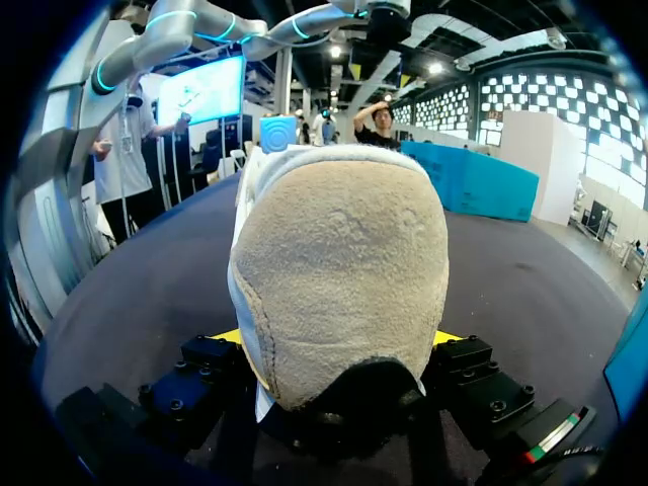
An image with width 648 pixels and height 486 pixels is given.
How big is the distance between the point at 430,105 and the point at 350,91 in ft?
8.735

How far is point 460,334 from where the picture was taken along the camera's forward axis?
137 millimetres

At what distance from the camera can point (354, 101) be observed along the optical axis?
18.889 ft

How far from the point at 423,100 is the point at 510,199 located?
7419 millimetres

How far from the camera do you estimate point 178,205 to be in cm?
41.3

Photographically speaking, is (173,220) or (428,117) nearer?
(173,220)

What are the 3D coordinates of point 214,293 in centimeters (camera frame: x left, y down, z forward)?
(11.2, 4.0, 16.6)

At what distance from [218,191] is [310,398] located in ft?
1.930

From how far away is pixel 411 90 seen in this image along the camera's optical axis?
5.444 m

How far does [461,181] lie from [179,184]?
2.929 meters

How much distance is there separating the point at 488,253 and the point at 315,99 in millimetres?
7232

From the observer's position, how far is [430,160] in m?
0.469

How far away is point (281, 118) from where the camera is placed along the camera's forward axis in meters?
2.728

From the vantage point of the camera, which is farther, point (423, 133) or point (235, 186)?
point (423, 133)

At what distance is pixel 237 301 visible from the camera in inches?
2.51

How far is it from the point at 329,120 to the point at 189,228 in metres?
3.560

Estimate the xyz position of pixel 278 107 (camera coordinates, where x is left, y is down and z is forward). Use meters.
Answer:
(1.443, -3.434, 4.219)

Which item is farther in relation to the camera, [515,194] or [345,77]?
[345,77]

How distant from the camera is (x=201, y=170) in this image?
7.407 feet

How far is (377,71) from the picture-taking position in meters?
4.843

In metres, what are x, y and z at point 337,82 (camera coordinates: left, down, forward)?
(0.020, -5.380, 5.354)

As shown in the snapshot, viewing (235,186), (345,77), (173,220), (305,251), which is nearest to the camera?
(305,251)

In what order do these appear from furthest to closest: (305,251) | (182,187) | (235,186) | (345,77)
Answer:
(345,77) → (182,187) → (235,186) → (305,251)
